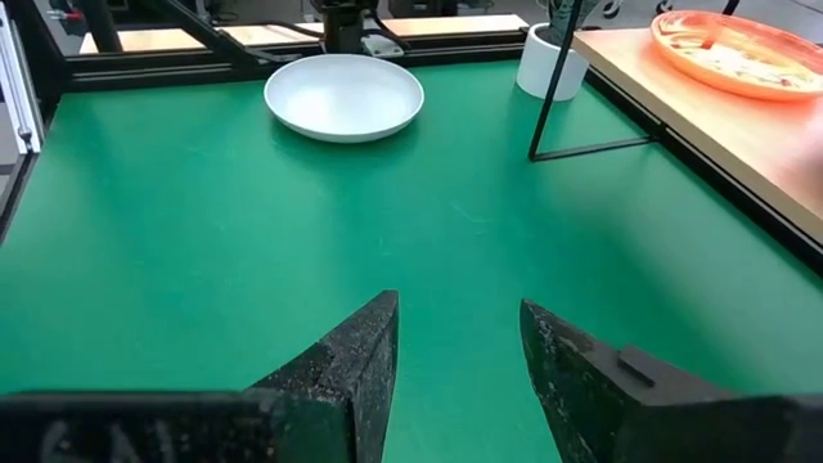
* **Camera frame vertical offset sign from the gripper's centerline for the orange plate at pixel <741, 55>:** Up.
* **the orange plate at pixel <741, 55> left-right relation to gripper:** Right.
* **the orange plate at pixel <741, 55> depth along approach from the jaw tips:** 0.31 metres.
